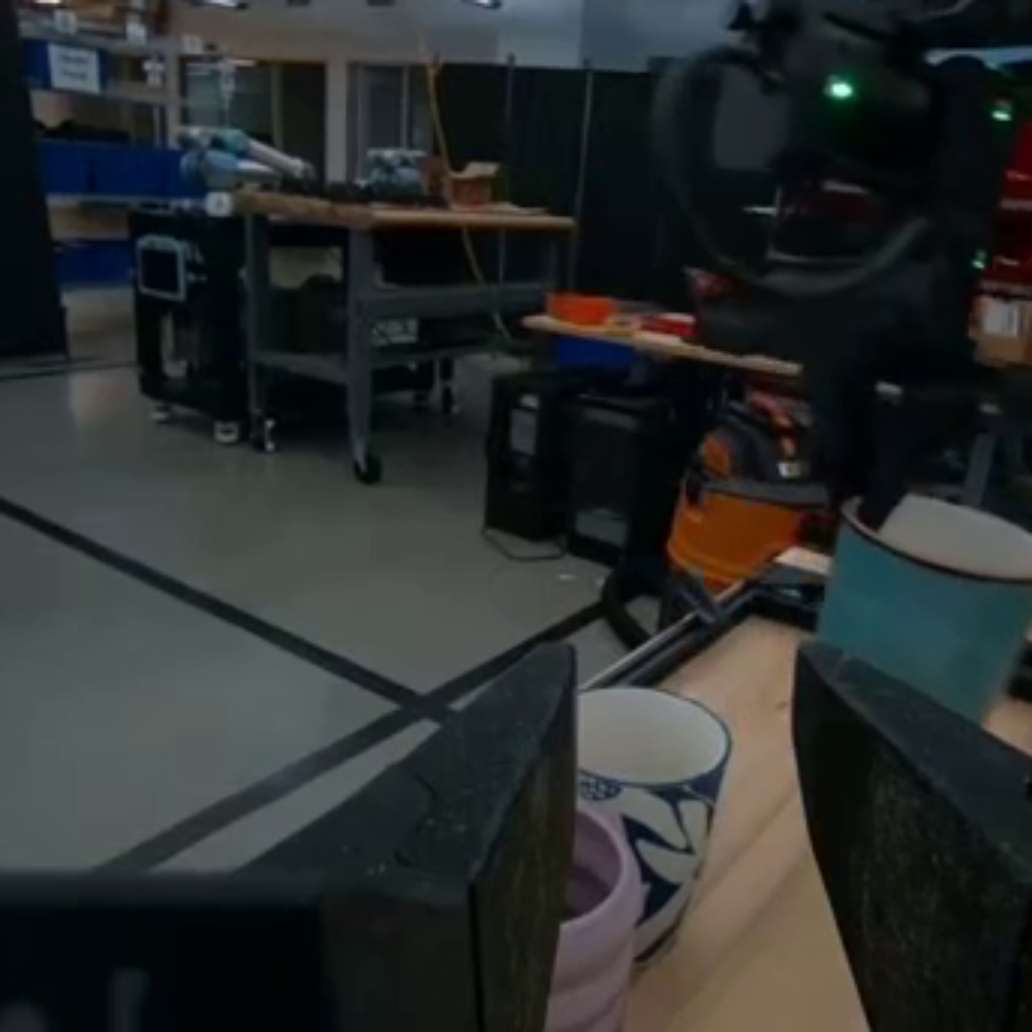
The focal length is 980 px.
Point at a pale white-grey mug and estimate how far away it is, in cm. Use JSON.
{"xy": [678, 747], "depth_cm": 43.0}
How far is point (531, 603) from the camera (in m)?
2.906
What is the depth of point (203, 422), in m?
4.286
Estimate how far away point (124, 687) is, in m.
2.227
